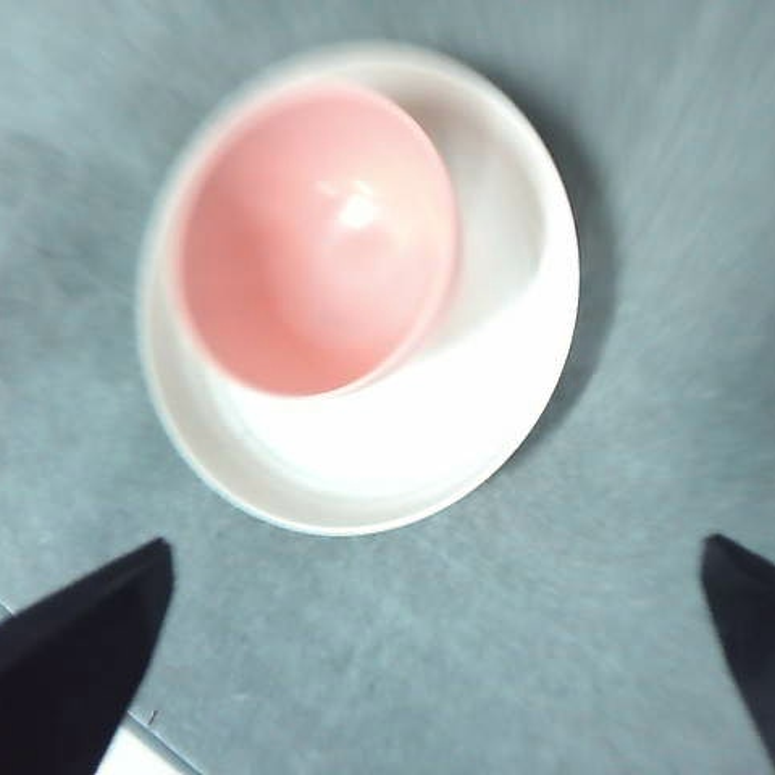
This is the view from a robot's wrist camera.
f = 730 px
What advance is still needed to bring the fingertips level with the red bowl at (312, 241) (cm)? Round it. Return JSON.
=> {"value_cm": 22}
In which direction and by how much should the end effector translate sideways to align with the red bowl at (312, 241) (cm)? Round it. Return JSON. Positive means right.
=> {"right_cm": -6}
